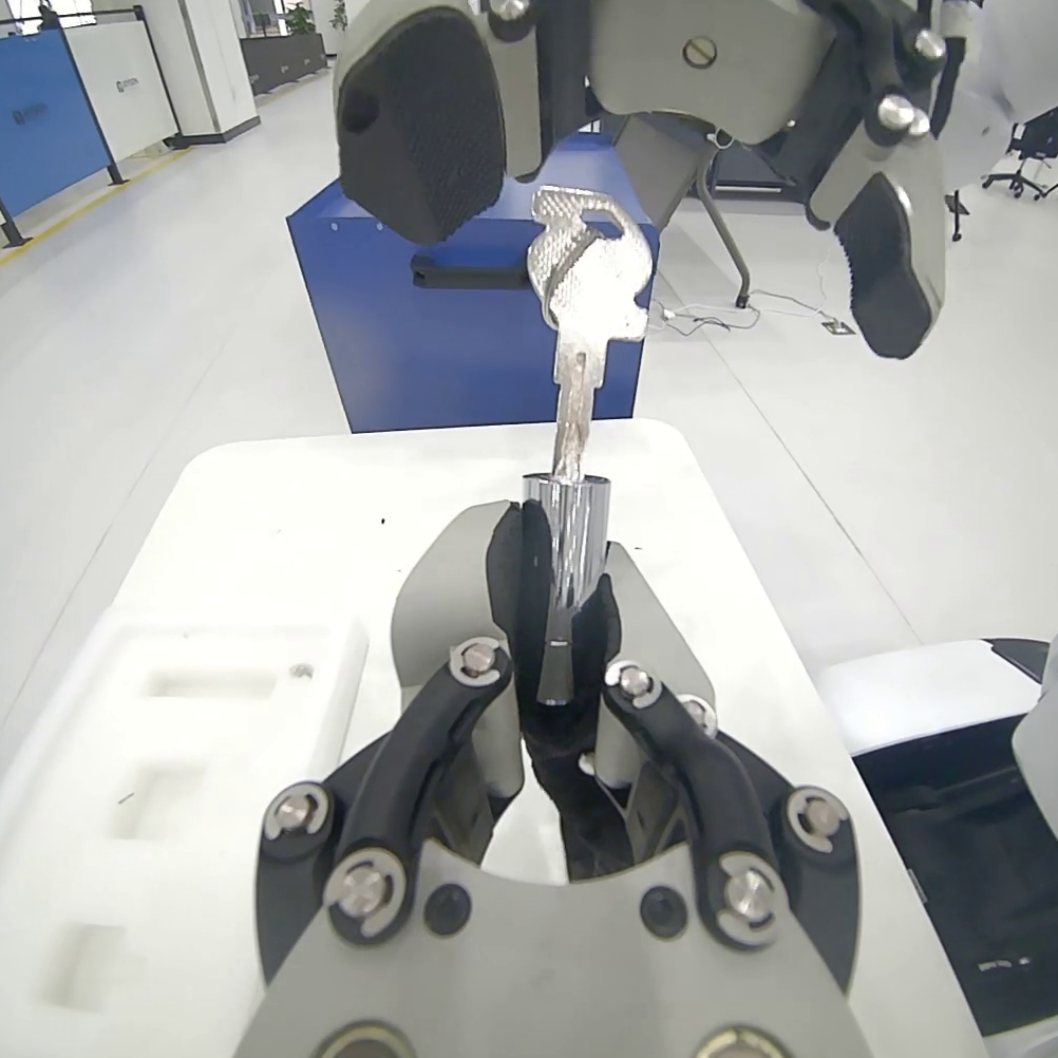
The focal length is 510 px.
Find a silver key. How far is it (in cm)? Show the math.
Position in the image: (587, 280)
Opposite edges: (569, 479), (596, 191)
Apparent size = sqrt((596 - 569)**2 + (479 - 191)**2) = 289 px
True size ~ 6.0 cm
Distance = focal length * true size / apparent size = 510 * 6.0 / 289 = 10.6 cm
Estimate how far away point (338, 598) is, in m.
0.457
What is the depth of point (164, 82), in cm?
406.9
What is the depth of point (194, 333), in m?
2.028
